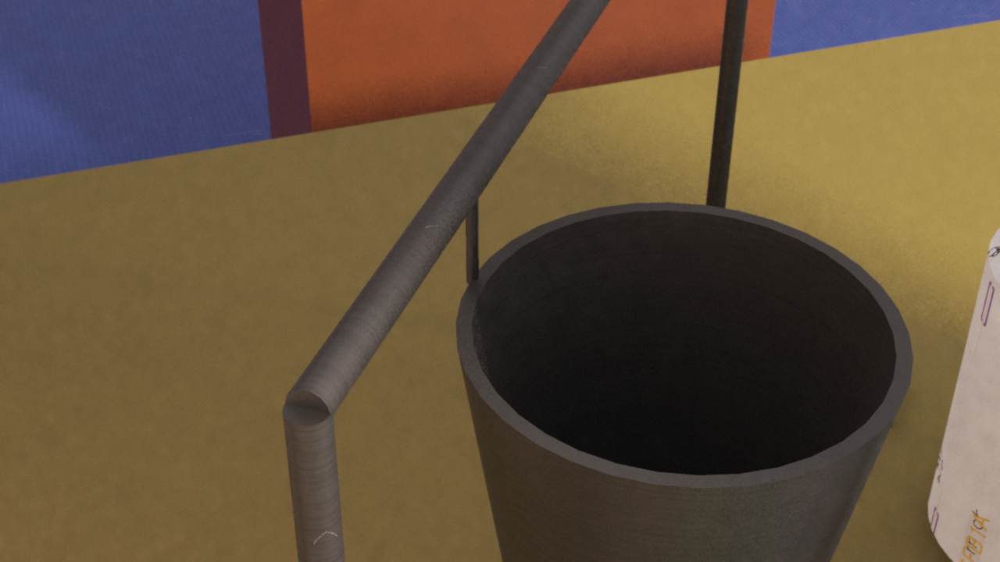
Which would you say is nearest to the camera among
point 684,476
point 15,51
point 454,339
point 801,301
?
point 684,476

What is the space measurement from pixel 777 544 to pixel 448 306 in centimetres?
39.8

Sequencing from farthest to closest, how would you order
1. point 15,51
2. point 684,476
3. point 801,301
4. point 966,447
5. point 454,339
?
point 15,51 → point 454,339 → point 966,447 → point 801,301 → point 684,476

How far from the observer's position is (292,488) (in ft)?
0.777

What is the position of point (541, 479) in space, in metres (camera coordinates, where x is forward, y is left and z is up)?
(0.266, -0.007, -0.034)

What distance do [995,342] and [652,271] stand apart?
0.665 ft

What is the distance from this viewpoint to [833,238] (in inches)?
27.56

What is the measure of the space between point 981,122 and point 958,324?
6.83 inches

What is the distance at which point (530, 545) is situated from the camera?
285mm

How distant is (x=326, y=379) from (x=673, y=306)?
115 millimetres

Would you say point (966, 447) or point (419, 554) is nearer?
point (966, 447)

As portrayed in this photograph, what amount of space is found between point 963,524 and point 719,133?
0.161 metres

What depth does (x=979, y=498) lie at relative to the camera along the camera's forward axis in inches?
20.10

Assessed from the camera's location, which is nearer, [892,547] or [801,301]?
[801,301]

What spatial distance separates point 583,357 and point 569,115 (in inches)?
18.52

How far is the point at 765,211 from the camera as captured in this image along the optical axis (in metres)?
0.718

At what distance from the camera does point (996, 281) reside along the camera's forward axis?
18.77 inches

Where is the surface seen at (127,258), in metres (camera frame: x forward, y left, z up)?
(0.685, 0.166, 0.010)

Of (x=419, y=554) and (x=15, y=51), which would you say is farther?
(x=15, y=51)

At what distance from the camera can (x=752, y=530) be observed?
26.2 centimetres

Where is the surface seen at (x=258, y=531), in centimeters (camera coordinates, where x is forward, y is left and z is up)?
(55.2, 8.6, -9.0)

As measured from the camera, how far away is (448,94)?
1.500 metres

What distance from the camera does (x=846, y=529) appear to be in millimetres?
554
